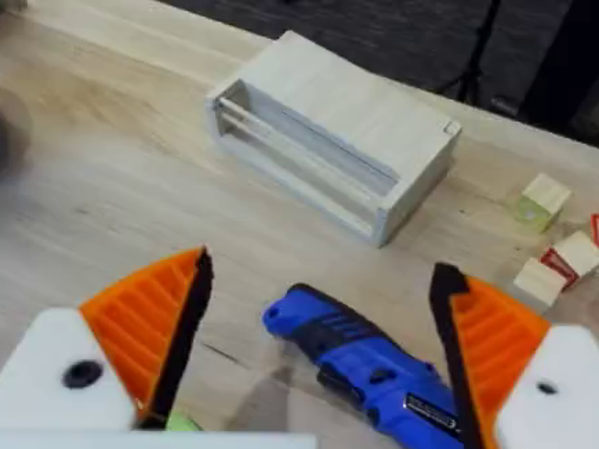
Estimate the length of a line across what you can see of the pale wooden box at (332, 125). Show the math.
Real span ≈ 12.0 cm
Endpoints: (291, 190), (366, 72)
Apparent span = sqrt((366 - 291)^2 + (190 - 72)^2) = 140 px
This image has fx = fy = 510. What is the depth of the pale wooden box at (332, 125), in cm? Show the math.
Distance = focal length * real span / apparent span = 510 * 12.0 / 140 = 43.7 cm
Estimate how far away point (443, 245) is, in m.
0.412
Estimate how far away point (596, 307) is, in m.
0.386
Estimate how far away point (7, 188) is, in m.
0.434
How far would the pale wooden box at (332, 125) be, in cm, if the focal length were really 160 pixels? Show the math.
Distance = focal length * real span / apparent span = 160 * 12.0 / 140 = 13.7 cm
